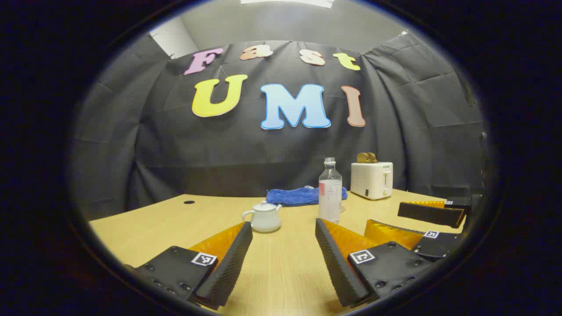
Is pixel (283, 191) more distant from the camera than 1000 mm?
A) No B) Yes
A) No
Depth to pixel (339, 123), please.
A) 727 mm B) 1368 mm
A) 727 mm
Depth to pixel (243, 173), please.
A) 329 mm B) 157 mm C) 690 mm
C) 690 mm
